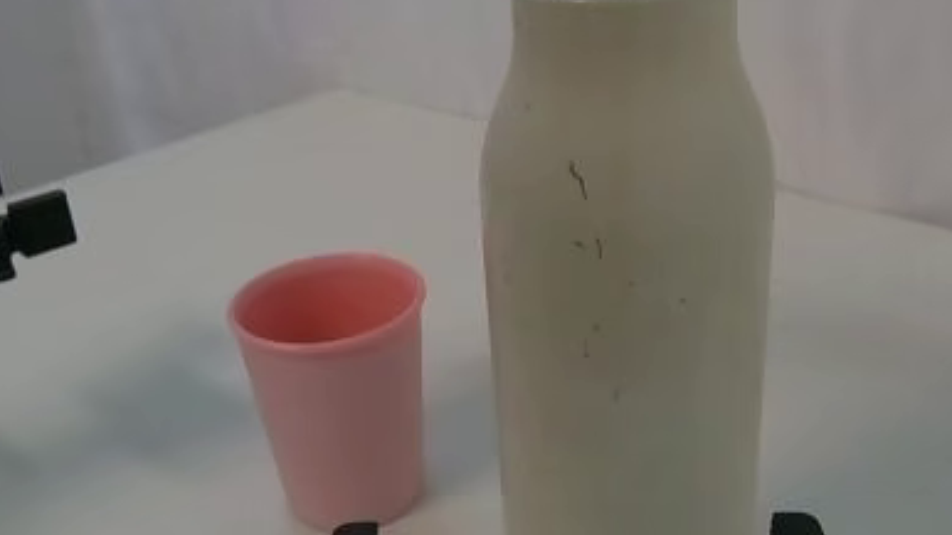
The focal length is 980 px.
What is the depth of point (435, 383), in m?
0.44
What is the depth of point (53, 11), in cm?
102.7
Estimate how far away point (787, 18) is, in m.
0.57
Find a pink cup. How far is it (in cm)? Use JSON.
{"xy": [336, 430], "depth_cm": 32.5}
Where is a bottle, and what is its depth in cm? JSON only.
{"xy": [625, 159], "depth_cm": 18.9}
